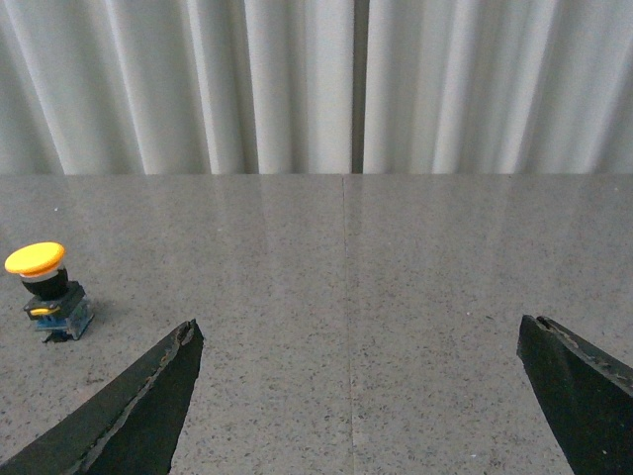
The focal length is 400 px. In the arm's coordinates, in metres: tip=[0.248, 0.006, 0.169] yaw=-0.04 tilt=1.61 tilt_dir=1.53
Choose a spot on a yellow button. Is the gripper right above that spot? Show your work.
Yellow button: pixel (45, 289)
Going straight down, the gripper lands: below the picture
Offset right in the picture ~ -0.220 m
Offset up in the picture ~ 0.167 m
Picture right, in the arm's axes = (cos(yaw), sin(yaw)) = (cos(-0.04), sin(-0.04)) = (0.999, -0.040)
Picture up, in the arm's axes = (-sin(yaw), cos(yaw)) = (0.040, 0.999)
Move = offset right * picture right + offset up * picture up = -0.220 * (0.999, -0.040) + 0.167 * (0.040, 0.999) = (-0.213, 0.176) m
Target = tip + move = (0.248, 0.006) + (-0.213, 0.176) = (0.035, 0.182) m
Length of the move = sqrt((-0.213)**2 + 0.176**2) = 0.276 m
Lined up (within 0.02 m)? 0.276 >= 0.02, so no
